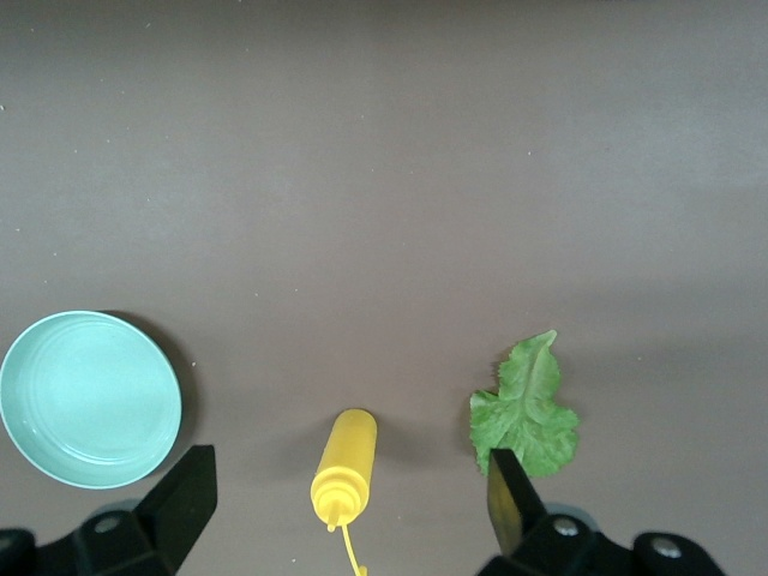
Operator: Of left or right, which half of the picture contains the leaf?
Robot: Right.
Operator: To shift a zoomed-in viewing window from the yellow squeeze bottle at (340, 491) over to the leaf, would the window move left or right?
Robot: Right.
